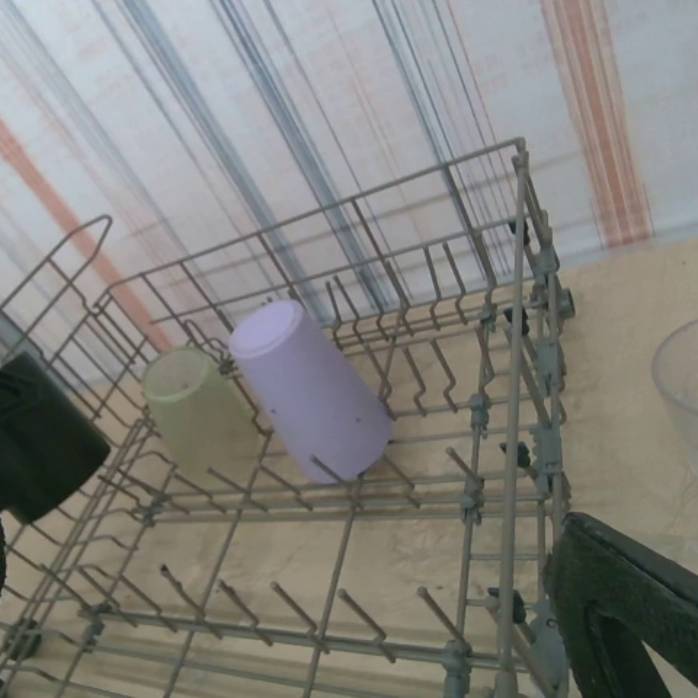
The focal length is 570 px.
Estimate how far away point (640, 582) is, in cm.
7.1
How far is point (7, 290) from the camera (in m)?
0.91
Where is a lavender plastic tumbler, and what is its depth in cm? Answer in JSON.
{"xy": [325, 413], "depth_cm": 40.6}
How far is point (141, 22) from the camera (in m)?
0.57
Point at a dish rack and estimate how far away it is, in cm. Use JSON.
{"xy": [261, 582], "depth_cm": 46.3}
